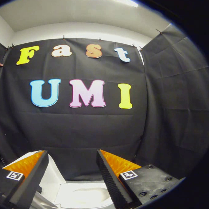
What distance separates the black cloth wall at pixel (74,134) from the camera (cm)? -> Approximately 88.5 centimeters.
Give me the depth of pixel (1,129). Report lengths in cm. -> About 62.4 centimeters.
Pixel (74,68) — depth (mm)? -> Approximately 992 millimeters.
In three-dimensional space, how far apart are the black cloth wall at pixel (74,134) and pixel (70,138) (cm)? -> The distance is about 6.6 centimeters.
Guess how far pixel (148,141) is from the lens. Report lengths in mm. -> Looks like 1079 millimeters.
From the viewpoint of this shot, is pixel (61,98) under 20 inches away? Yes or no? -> No.
